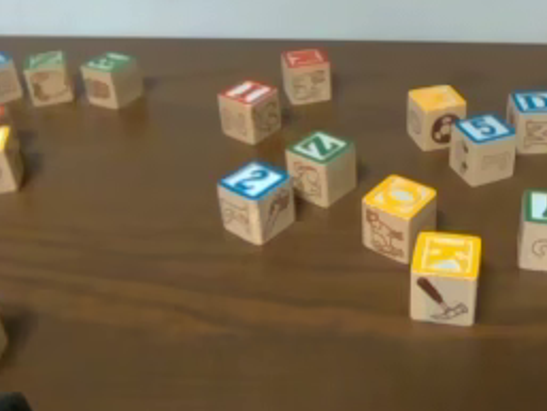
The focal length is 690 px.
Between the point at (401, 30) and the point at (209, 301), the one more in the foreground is the point at (209, 301).
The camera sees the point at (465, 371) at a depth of two hundred ninety-three millimetres.
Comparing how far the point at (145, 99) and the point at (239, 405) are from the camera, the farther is the point at (145, 99).
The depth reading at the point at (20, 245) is four hundred three millimetres.
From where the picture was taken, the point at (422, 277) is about three hundred six millimetres away.
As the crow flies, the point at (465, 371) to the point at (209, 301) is one hundred twenty-nine millimetres.
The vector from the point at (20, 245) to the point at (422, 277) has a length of two hundred twenty-six millimetres.
